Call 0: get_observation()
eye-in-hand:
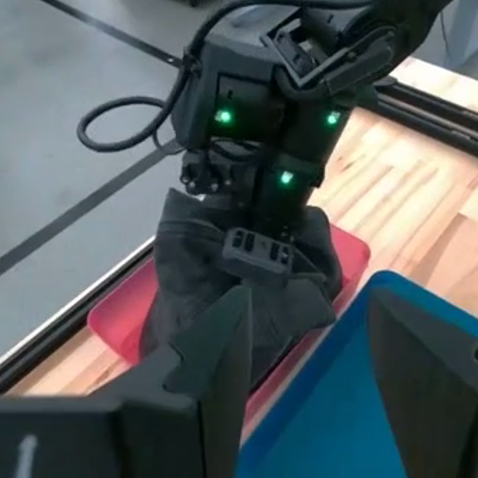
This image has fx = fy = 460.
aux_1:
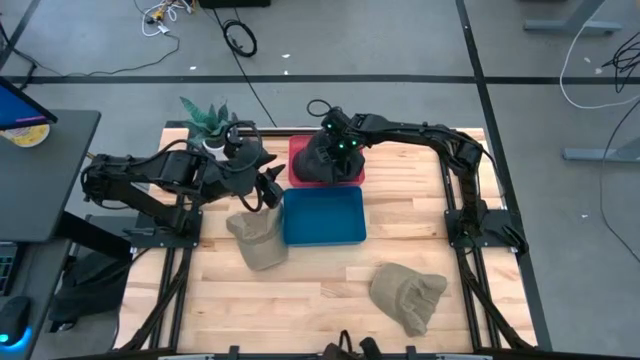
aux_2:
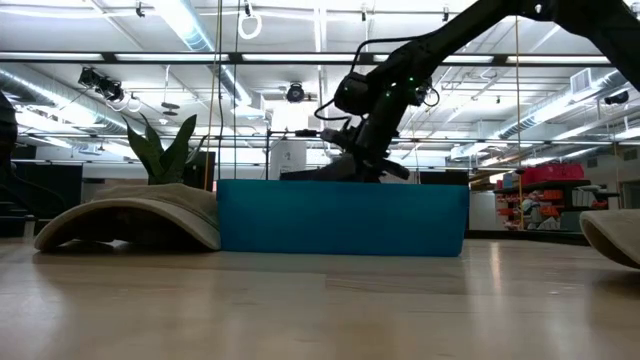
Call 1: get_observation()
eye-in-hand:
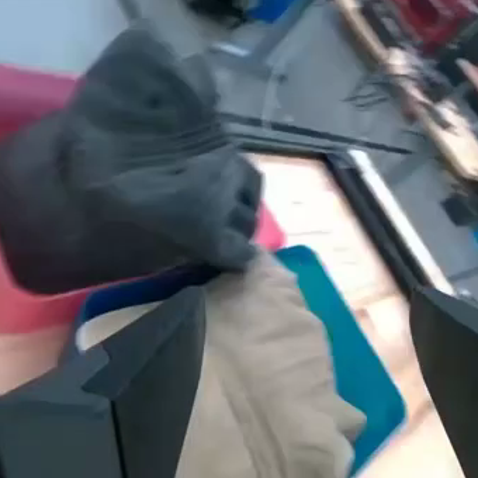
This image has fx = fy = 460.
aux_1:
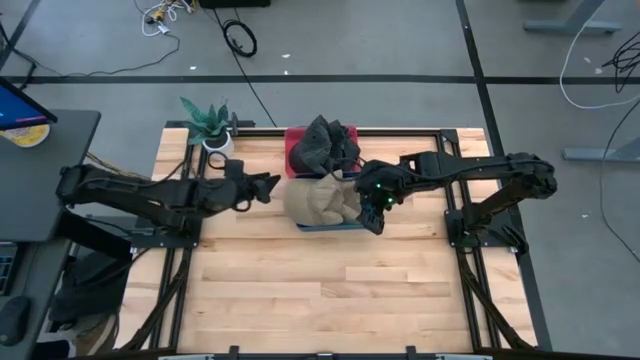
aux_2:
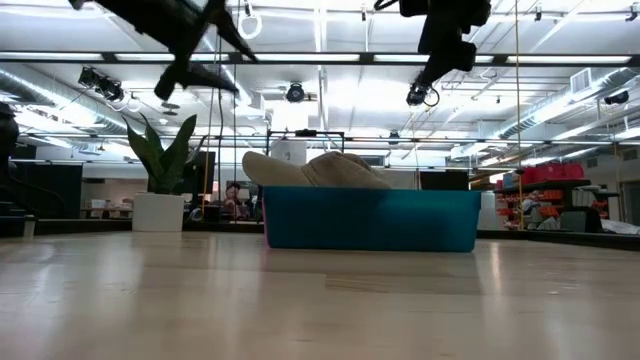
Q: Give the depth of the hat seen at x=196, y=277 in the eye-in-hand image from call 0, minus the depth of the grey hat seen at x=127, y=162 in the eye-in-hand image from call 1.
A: 4.6 inches
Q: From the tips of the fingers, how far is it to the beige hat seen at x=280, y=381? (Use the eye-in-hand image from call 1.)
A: 6.4 inches
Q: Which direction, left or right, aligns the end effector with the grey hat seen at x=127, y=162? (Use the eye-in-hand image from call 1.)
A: left
